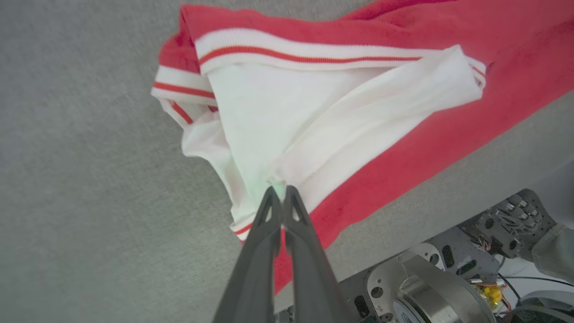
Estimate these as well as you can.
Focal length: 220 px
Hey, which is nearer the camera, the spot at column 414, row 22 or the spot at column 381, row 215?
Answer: The spot at column 414, row 22.
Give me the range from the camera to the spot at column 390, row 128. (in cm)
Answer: Roughly 15.9 centimeters.
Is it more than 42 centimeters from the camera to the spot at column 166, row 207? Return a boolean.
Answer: False
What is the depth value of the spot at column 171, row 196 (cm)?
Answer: Roughly 17.2 centimeters.
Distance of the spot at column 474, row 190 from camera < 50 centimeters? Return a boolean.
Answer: True
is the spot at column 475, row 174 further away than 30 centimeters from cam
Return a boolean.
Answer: False
